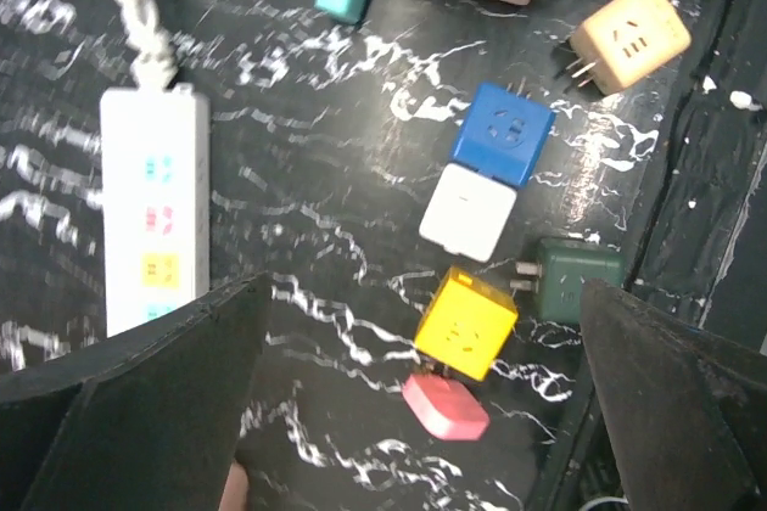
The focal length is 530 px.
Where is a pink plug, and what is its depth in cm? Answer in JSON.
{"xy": [452, 414], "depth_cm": 39.8}
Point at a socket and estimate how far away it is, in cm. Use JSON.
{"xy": [634, 35], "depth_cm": 36.4}
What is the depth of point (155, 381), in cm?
9.0
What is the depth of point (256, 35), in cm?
43.7
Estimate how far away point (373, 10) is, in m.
0.43
